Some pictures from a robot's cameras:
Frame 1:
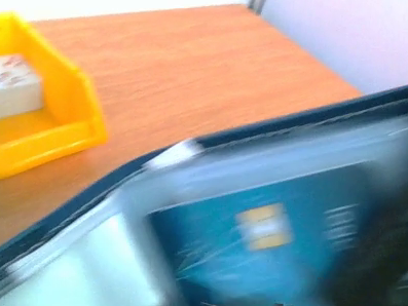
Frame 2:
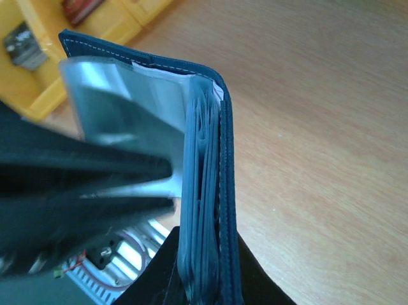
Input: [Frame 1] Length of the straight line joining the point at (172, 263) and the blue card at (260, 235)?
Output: 2.2 centimetres
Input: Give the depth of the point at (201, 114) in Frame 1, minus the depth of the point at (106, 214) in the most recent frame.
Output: 47.3 centimetres
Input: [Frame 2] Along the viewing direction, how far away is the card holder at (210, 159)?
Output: 8.1 centimetres
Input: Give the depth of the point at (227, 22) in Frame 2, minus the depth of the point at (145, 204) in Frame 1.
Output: 26.2 centimetres
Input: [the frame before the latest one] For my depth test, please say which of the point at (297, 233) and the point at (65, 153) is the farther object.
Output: the point at (65, 153)
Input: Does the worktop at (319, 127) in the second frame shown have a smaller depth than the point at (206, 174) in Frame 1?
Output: no
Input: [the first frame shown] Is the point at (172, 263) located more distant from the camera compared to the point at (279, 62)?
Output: no
